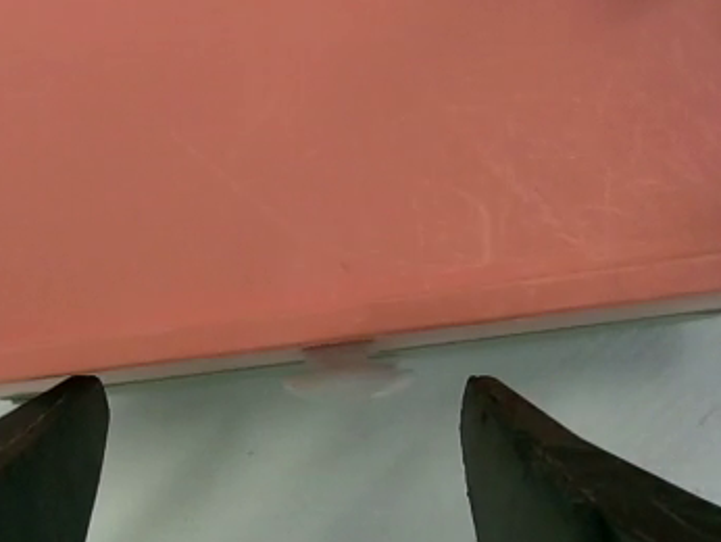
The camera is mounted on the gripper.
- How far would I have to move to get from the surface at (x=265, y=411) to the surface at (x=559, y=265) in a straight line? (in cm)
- Somewhere around 15.8 centimeters.
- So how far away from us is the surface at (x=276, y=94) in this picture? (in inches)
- Depth: 5.3 inches.
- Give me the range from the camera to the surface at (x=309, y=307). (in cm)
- It's about 12.8 centimeters away.
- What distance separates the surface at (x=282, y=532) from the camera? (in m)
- Roughly 0.258 meters from the viewpoint.
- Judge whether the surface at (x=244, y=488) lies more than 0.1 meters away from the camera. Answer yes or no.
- Yes
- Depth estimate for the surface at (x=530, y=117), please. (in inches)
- It's 5.1 inches away.
